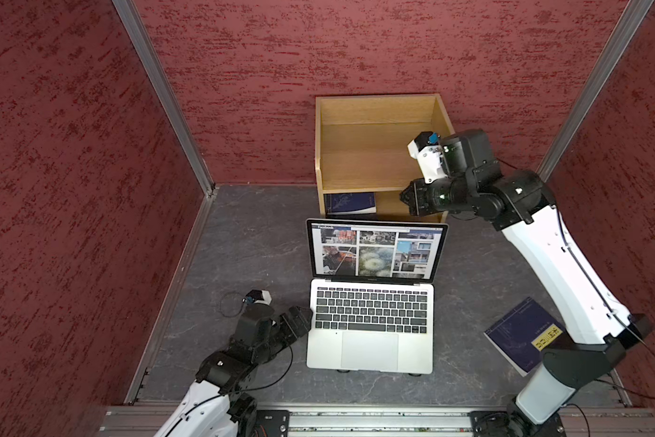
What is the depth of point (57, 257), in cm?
63.9
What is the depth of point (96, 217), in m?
0.74
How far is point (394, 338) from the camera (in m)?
0.84
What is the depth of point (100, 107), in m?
0.75
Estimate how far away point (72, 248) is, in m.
0.68
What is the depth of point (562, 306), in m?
0.46
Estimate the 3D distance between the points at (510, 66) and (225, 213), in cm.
97.5
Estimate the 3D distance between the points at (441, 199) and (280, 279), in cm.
59.8
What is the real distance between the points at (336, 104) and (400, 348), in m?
0.64
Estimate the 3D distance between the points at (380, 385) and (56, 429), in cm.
64.9
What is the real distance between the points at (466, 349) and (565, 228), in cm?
52.3
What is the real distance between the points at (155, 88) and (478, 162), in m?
0.90
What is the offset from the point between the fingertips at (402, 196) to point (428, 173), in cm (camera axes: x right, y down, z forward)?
3.2, -3.5, -9.8
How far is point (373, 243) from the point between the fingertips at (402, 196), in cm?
12.8
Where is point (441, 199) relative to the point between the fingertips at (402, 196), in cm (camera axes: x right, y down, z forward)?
4.9, 1.4, -13.0
